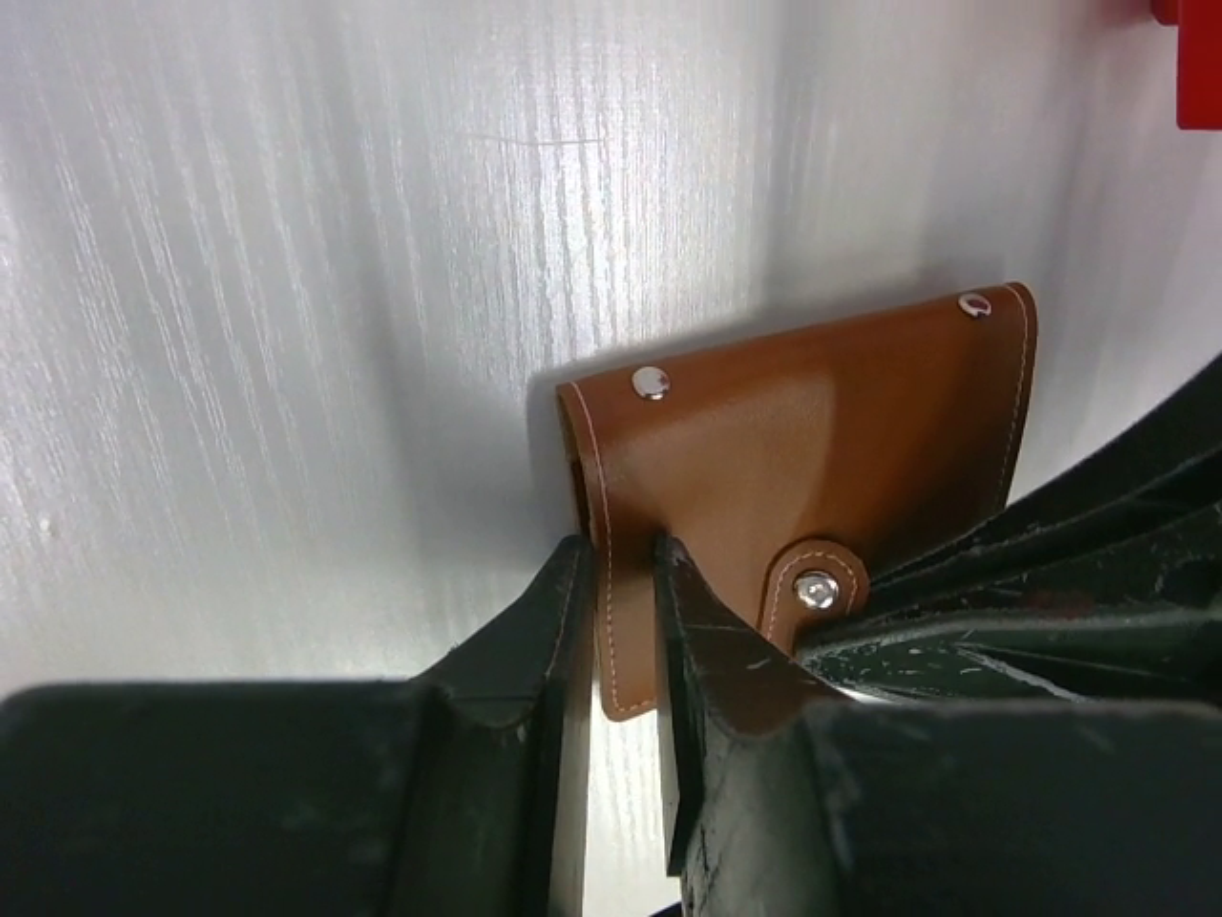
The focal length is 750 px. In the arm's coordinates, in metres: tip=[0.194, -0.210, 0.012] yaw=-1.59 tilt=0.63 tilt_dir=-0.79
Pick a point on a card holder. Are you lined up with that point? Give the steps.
Card holder: pixel (804, 430)
Spot straight below the gripper: (625, 555)
Error right in the image ≈ 0.035 m
Error up in the image ≈ 0.024 m
Image right, in the arm's axes = (cos(yaw), sin(yaw)) = (cos(-1.59), sin(-1.59)) = (-0.019, -1.000)
Image up, in the arm's axes = (-sin(yaw), cos(yaw)) = (1.000, -0.019)
Move = error right × image right + error up × image up = 0.035 × (-0.019, -1.000) + 0.024 × (1.000, -0.019) = (0.023, -0.035) m
Goal = tip + move = (0.194, -0.210) + (0.023, -0.035) = (0.217, -0.245) m
Length of the move = √(0.023² + (-0.035)²) = 0.042 m
Lined up (within 0.02 m)? 0.042 ≥ 0.02, so no
